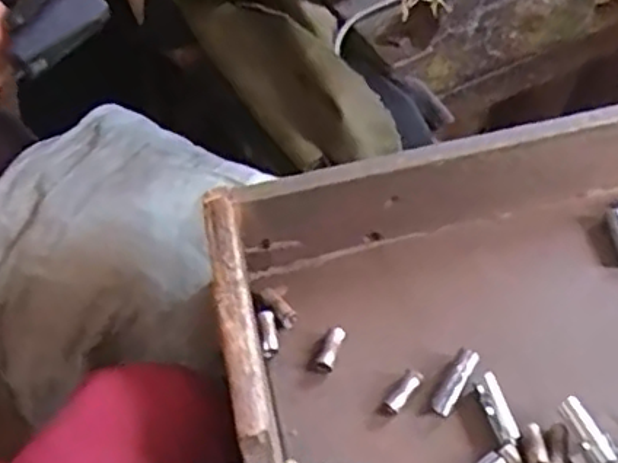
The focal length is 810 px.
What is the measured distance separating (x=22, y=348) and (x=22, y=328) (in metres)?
0.025

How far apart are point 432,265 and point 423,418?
98 mm

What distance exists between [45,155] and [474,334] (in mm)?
328

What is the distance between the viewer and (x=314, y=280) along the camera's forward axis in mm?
514

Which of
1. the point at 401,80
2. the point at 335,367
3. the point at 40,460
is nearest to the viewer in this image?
the point at 40,460

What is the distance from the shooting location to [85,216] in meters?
0.550

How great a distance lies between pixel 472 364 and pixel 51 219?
0.290 metres

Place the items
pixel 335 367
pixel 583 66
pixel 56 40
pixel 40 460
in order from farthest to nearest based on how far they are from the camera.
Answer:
pixel 583 66 → pixel 56 40 → pixel 335 367 → pixel 40 460

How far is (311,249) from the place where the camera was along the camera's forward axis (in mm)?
504

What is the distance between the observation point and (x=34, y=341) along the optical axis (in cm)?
58.9

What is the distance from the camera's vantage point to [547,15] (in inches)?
27.52

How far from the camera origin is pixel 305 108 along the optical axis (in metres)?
0.672

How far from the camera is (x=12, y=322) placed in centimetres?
57.6

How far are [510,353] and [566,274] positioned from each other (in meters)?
0.070

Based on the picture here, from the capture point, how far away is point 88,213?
1.804 feet

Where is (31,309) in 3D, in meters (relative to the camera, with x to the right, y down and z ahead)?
(-0.191, 0.053, 0.565)

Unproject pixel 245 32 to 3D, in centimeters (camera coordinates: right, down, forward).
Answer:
(-5.5, -17.3, 69.5)

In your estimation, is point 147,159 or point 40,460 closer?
point 40,460

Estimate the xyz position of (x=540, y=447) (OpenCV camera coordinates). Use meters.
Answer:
(0.117, 0.109, 0.416)

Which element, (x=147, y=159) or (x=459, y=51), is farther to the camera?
(x=459, y=51)

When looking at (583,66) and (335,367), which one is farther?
(583,66)

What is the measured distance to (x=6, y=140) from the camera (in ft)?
1.902

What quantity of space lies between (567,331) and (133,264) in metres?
0.274
